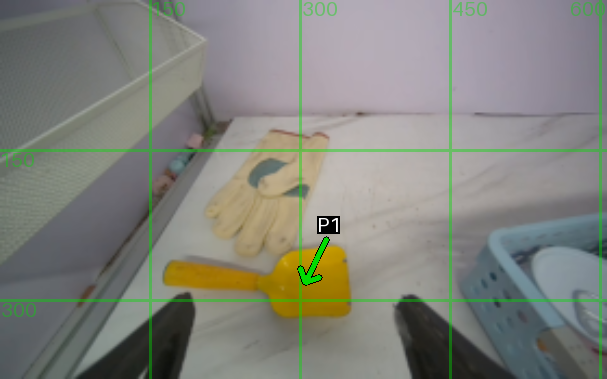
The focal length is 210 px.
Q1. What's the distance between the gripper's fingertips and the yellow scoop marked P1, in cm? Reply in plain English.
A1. 14.8 centimetres.

